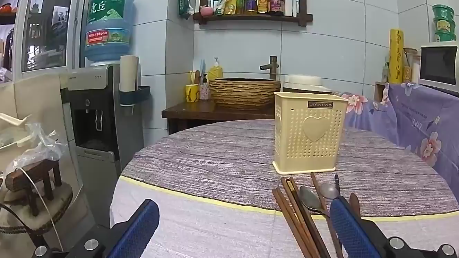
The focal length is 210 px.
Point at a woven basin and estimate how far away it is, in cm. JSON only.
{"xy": [231, 93], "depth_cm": 98.8}
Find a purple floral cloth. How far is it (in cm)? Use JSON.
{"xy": [419, 116], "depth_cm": 75.8}
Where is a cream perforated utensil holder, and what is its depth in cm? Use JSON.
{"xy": [308, 121], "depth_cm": 38.1}
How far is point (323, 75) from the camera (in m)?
1.303
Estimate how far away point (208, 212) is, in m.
0.298
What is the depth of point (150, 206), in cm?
9.2
